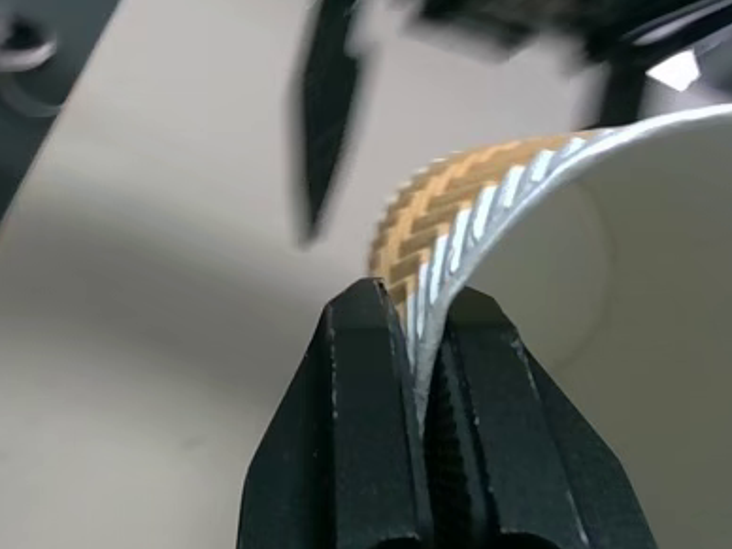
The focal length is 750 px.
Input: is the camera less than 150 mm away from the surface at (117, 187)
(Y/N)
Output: N
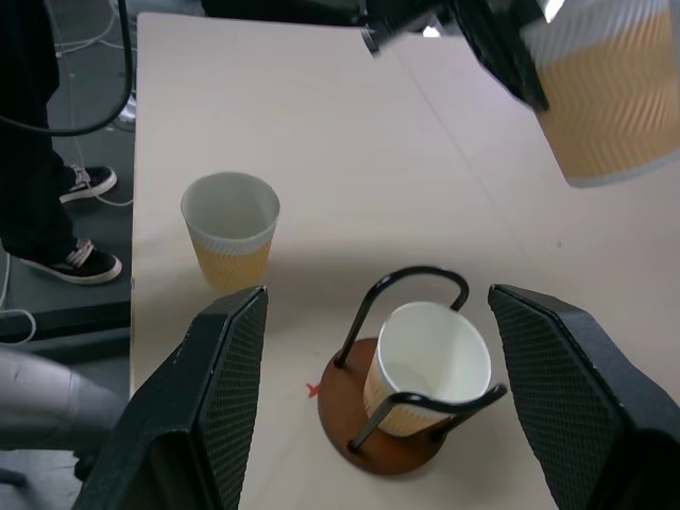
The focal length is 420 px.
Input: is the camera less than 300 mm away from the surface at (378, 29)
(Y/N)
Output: Y
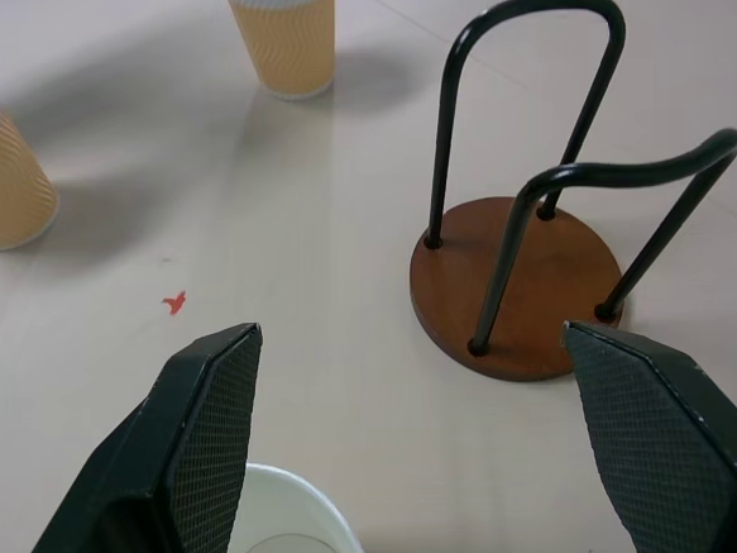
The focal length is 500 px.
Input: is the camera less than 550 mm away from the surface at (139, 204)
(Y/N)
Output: Y
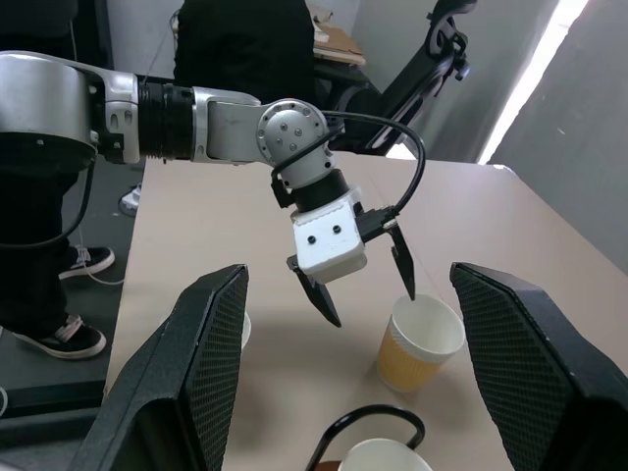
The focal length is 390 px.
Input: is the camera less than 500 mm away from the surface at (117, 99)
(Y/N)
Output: Y
